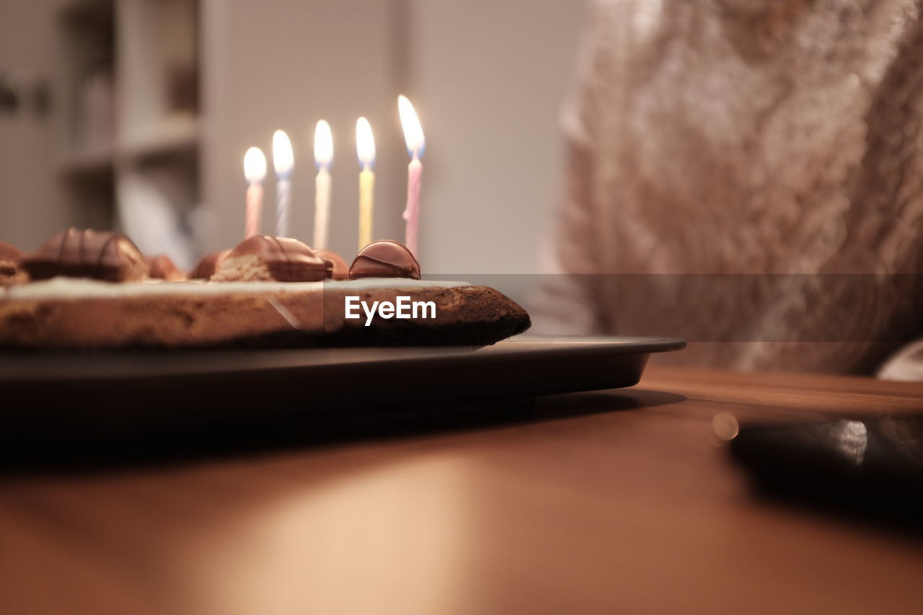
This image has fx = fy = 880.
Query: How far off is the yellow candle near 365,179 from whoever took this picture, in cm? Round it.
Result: Roughly 37 cm.
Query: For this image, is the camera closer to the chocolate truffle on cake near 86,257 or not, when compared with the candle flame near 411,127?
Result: Yep
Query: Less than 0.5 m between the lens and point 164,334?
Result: Yep
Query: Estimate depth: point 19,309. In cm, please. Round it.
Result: About 26 cm.
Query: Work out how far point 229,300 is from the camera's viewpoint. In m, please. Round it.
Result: Estimated at 0.27 m.
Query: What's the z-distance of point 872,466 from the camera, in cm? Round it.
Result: Approximately 19 cm.
